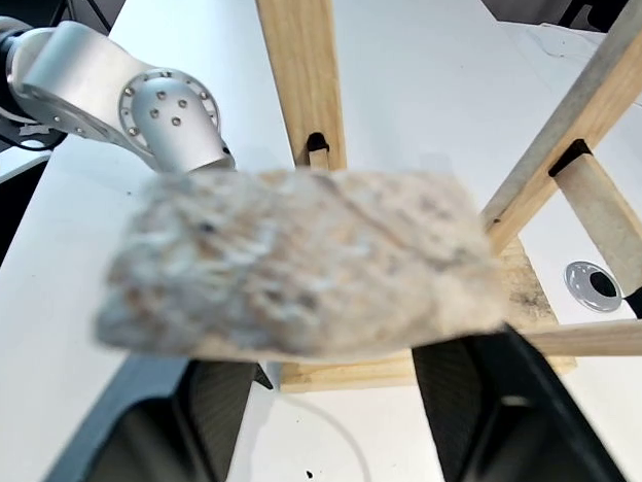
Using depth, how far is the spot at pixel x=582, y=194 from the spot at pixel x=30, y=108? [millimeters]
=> Estimated: 329 mm.
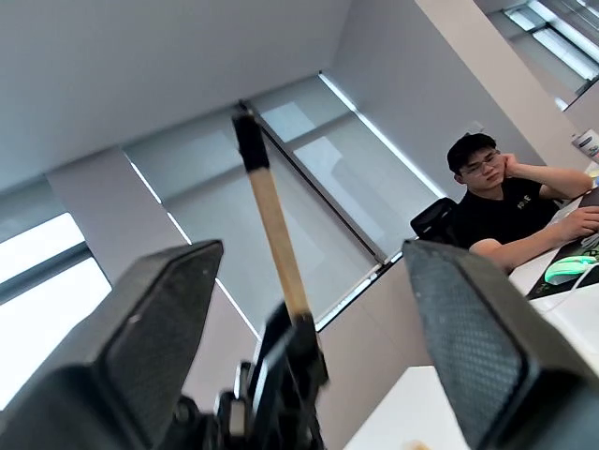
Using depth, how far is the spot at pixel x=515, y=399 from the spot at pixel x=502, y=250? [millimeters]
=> Estimated: 1189 mm.
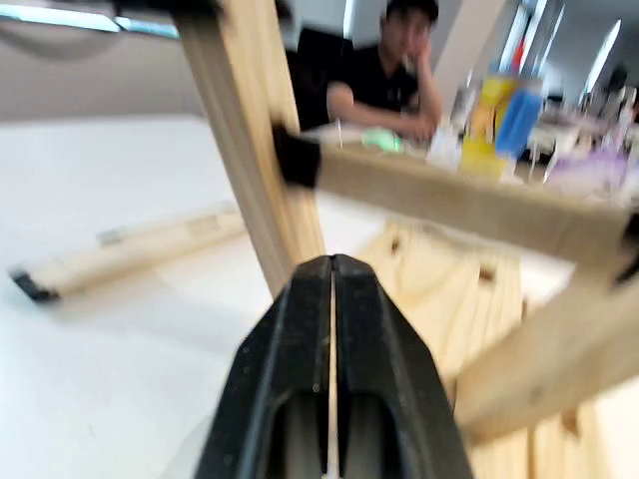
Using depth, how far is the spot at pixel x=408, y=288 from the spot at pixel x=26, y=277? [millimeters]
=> Estimated: 290 mm.
